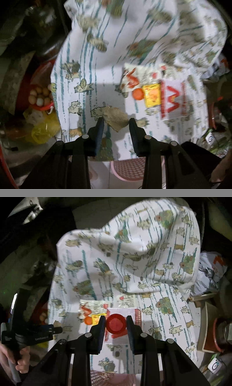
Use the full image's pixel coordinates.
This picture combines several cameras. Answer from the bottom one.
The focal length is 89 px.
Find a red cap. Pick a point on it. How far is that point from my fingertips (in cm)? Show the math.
Where the fingertips would meet: at (116, 319), depth ~ 12.9 cm
Red cap: at (116, 325), depth ~ 11.9 cm
Forward = object depth - fingertip depth = 11.9 - 12.9 = -1.0 cm
Right of the fingertips ~ -0.1 cm
Down from the fingertips ~ 0.7 cm
Total distance = sqrt(forward**2 + right**2 + down**2) = sqrt((-1.0)**2 + (-0.1)**2 + 0.7**2) = 1.2 cm
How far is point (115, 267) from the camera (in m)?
0.270
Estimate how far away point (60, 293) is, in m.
0.319
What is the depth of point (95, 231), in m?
0.184
